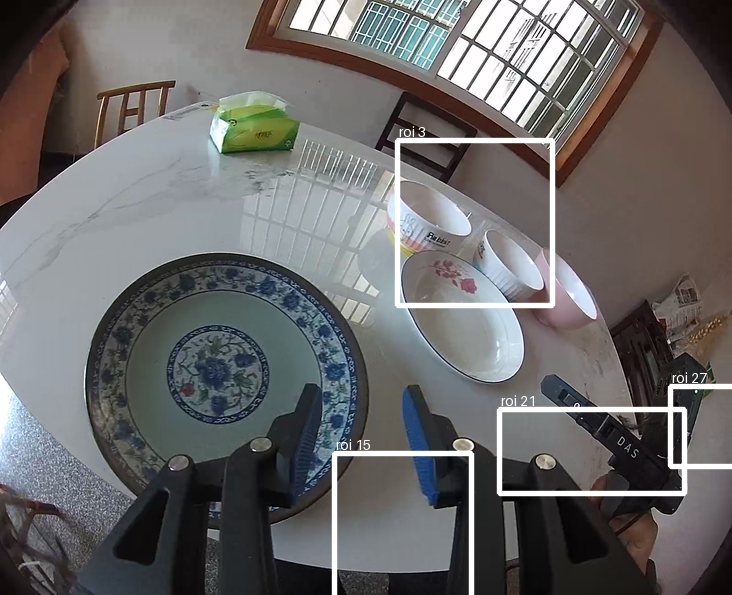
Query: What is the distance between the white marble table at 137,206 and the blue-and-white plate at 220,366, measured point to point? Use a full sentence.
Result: Between the white marble table at 137,206 and the blue-and-white plate at 220,366, the distance is 23.4 centimeters.
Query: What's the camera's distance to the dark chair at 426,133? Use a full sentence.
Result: From the lens, the dark chair at 426,133 is about 93.2 centimeters away.
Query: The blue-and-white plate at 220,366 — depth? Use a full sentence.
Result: Seen from the camera, the blue-and-white plate at 220,366 lies at a depth of 17.1 centimeters.
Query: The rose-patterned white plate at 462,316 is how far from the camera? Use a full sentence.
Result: In this image, the depth of the rose-patterned white plate at 462,316 is roughly 31.7 centimeters.
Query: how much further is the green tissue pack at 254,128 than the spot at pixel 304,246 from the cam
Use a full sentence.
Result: The range offset of the green tissue pack at 254,128 beyond the spot at pixel 304,246 is 5.1 centimeters.
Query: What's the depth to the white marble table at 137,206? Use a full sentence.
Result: Looking through the camera, the white marble table at 137,206 is about 22.8 centimeters away.
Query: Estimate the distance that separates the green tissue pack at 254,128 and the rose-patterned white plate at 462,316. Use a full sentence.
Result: The distance separating the green tissue pack at 254,128 and the rose-patterned white plate at 462,316 is roughly 40.3 centimeters.
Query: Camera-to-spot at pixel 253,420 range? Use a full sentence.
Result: Measured from the camera, the spot at pixel 253,420 is 16.0 centimeters away.
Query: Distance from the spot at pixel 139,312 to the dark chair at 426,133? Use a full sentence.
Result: A string stretched from the dark chair at 426,133 to the spot at pixel 139,312 would measure 114.6 centimeters.
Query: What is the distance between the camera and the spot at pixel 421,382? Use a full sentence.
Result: The z-distance from the camera to the spot at pixel 421,382 is 24.0 centimeters.
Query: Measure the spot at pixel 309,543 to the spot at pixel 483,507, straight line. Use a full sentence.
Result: The straight-line distance between the spot at pixel 309,543 and the spot at pixel 483,507 is 14.1 centimeters.
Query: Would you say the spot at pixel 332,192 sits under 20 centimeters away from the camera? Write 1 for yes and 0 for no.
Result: 0
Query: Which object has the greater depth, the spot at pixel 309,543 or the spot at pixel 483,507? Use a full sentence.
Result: Ranking the spot at pixel 309,543 and the spot at pixel 483,507 by depth, the farther comes out as the spot at pixel 309,543.
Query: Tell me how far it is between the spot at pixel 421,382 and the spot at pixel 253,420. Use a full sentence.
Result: As the crow flies, the spot at pixel 421,382 to the spot at pixel 253,420 is 14.6 centimeters.
